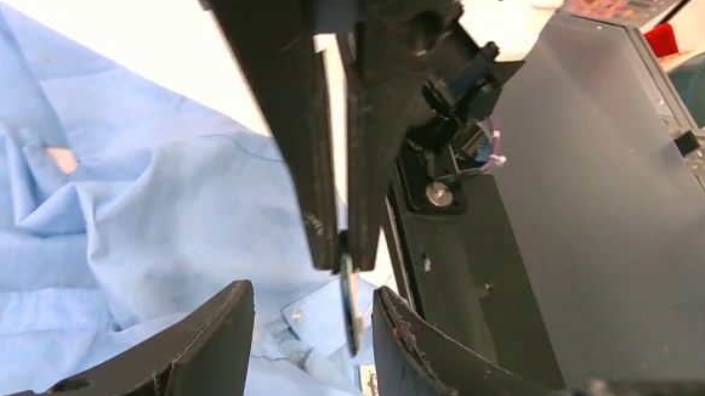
the light blue shirt at pixel (68, 265) side-to-side offset relative to the gripper: left 172 mm
the light blue shirt at pixel (68, 265) forward separation from the fingertips along the gripper's pointing direction: 107 mm
